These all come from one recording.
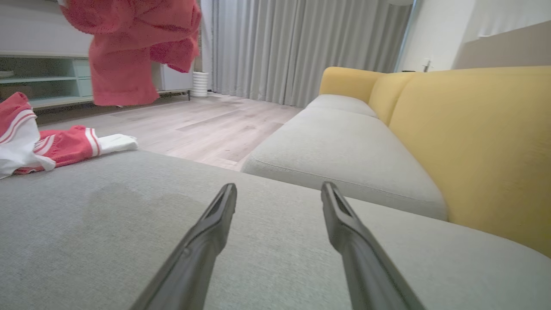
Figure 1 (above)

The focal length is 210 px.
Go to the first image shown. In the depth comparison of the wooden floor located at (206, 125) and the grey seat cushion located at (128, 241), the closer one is the grey seat cushion.
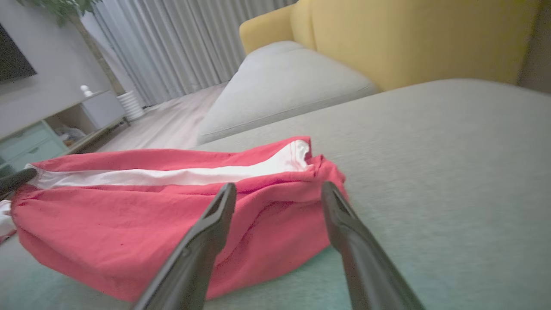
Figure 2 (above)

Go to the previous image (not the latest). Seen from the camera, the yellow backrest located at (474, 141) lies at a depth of 0.524 m.
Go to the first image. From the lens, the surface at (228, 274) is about 0.205 m away.
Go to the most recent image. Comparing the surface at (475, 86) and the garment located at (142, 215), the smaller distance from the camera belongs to the garment located at (142, 215).
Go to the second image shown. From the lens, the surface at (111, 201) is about 0.193 m away.
